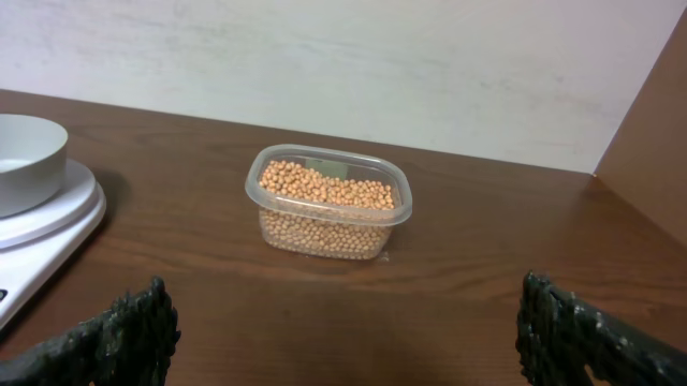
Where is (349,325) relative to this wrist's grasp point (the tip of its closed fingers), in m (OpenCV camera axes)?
(0.008, 0.077, 0.194)

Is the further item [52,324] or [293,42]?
[293,42]

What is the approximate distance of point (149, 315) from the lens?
0.284 feet

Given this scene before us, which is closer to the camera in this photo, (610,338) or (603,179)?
(610,338)

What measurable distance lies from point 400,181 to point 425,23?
313 millimetres

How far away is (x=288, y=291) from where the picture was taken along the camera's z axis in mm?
309

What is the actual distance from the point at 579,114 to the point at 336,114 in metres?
0.455

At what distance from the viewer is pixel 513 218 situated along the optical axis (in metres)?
0.495

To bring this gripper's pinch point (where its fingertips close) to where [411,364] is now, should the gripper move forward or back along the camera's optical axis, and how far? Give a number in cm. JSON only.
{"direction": "forward", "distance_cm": 17.3}

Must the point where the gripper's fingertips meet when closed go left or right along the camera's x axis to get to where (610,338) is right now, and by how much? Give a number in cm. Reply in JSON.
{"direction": "right", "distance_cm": 4.8}

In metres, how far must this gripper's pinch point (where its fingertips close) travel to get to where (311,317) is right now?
0.208

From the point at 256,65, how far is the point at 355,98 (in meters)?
0.171

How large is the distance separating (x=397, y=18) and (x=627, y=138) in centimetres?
48.9

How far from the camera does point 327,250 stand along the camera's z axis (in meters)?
0.344

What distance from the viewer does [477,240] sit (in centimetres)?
42.9

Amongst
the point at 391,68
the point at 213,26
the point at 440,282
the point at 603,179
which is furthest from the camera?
the point at 603,179

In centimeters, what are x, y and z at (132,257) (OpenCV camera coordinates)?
(-18.6, 6.0, 31.1)

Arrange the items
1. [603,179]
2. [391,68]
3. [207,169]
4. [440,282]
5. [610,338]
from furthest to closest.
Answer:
[603,179]
[391,68]
[207,169]
[440,282]
[610,338]

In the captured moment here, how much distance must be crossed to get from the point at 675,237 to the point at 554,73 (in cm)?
31.9

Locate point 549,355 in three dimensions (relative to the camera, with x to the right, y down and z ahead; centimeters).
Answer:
(4.7, 3.7, 7.7)

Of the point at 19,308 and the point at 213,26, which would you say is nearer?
the point at 19,308

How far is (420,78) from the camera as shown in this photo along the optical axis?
58.8 cm

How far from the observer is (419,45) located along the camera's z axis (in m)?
0.560

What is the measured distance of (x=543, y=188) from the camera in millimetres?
603

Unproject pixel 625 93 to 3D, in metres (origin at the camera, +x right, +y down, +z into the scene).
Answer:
(0.523, -0.179, 0.633)

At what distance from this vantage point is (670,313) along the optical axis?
1.229ft

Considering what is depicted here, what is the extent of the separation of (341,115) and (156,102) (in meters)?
0.309
